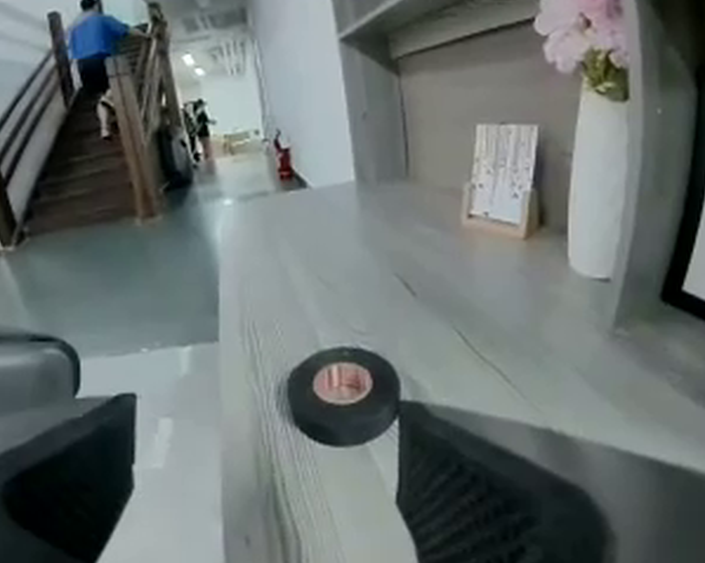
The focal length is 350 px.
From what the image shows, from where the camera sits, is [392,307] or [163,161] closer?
[392,307]

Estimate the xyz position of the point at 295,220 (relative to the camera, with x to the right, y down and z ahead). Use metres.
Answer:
(-0.096, -0.106, 0.608)

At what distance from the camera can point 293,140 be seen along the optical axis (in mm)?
2597

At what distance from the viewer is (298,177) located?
2.926 m

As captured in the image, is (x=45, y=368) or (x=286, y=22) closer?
(x=45, y=368)

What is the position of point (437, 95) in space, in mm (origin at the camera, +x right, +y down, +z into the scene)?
(175, -346, 632)

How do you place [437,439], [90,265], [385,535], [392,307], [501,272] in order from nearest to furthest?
[437,439], [385,535], [392,307], [501,272], [90,265]

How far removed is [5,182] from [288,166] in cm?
258.7

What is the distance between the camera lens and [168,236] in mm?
1996

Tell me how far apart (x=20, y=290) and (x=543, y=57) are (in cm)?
231.0

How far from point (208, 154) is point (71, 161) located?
1.619 m

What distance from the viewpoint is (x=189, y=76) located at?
3562 mm

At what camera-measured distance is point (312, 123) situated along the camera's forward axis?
1.880 meters

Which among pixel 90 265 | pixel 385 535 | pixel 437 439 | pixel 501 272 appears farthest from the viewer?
pixel 90 265

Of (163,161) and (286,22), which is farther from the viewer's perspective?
(163,161)

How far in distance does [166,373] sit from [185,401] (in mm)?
110

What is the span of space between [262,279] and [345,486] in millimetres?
275

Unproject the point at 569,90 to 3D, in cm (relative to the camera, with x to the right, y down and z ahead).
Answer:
(27.6, -21.7, 38.2)

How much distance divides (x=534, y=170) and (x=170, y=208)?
2796mm

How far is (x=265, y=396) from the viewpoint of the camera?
24.9cm

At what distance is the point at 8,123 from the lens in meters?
2.086

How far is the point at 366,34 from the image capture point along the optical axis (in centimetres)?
62.6

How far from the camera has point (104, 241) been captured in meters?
2.023
